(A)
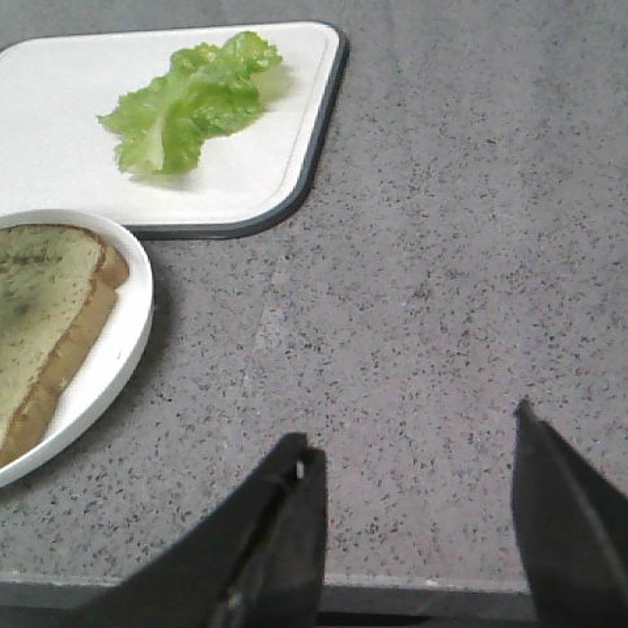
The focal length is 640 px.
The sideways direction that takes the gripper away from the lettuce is right.
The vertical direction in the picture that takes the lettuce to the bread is down.
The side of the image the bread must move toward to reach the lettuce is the right.
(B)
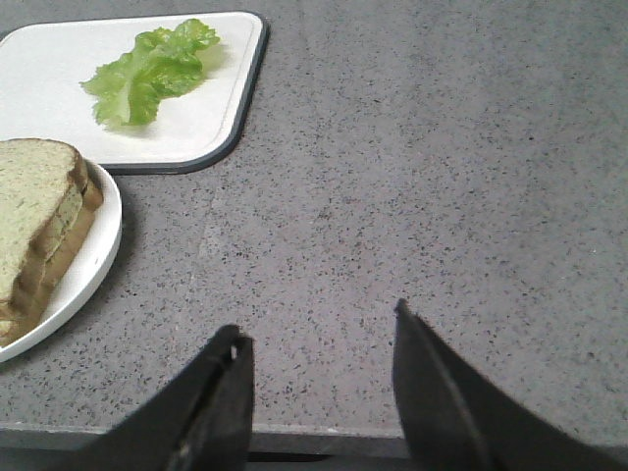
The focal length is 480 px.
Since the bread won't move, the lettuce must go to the left in the image to meet it.
